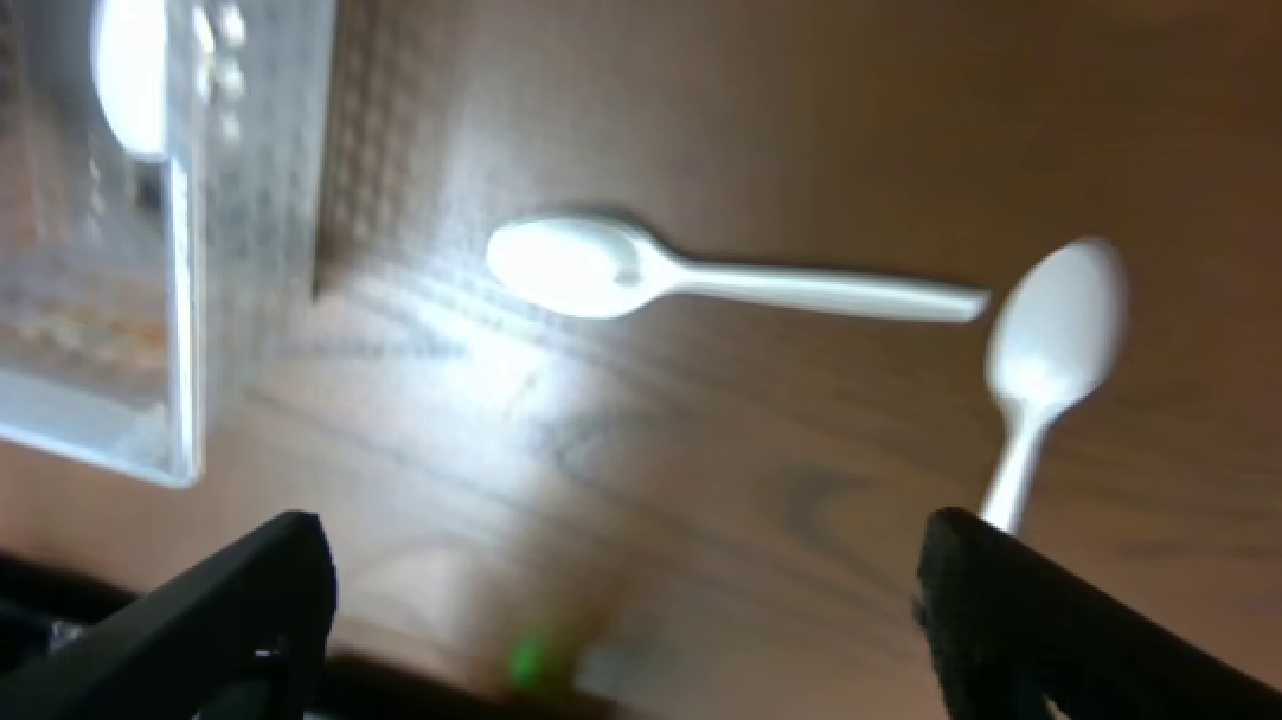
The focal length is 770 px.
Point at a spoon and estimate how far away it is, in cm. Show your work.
Pixel: (1053, 344)
Opposite edges: (989, 353), (1080, 399)
Apparent span = sqrt((1080 - 989)^2 + (399 - 353)^2) = 102 px
Real span: about 3.7 cm
Distance from the camera = focal length * real span / apparent span = 770 * 3.7 / 102 = 27.9 cm
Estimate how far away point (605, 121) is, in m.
0.251
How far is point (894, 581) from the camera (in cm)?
31.2
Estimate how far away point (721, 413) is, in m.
0.291
